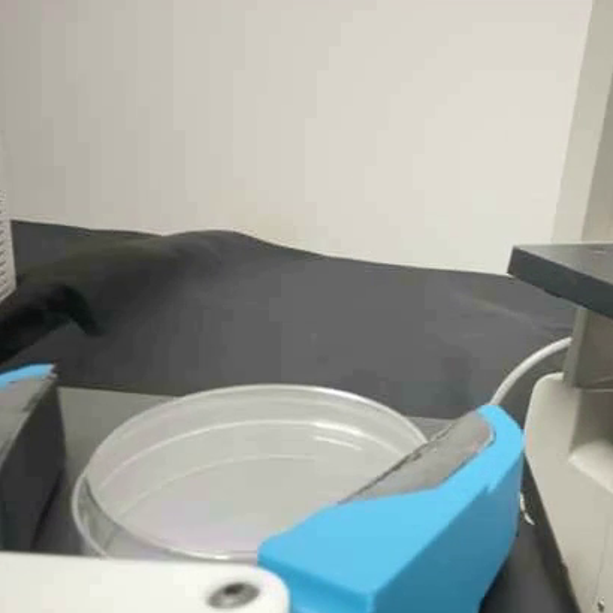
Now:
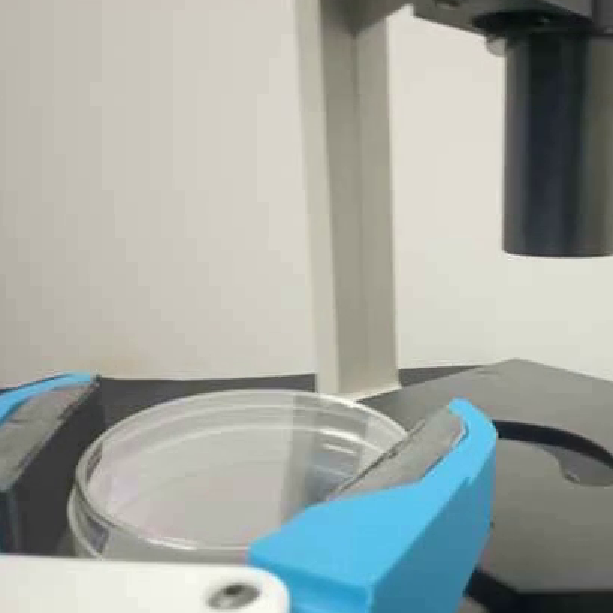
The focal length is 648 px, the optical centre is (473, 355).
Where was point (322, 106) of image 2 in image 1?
out of view
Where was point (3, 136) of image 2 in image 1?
out of view
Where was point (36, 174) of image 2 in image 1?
out of view
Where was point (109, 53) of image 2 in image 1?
out of view
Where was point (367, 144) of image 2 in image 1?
out of view
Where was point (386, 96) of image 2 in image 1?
out of view
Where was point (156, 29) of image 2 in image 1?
out of view
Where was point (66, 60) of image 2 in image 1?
out of view
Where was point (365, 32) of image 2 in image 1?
out of view
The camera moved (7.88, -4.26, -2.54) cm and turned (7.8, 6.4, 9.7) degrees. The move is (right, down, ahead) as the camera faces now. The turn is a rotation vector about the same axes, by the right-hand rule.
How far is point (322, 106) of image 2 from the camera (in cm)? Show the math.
In image 1: out of view, so can't triangulate
Depth ≈ 30.8 cm
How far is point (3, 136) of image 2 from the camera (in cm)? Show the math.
In image 1: out of view, so can't triangulate
Depth ≈ 95.2 cm
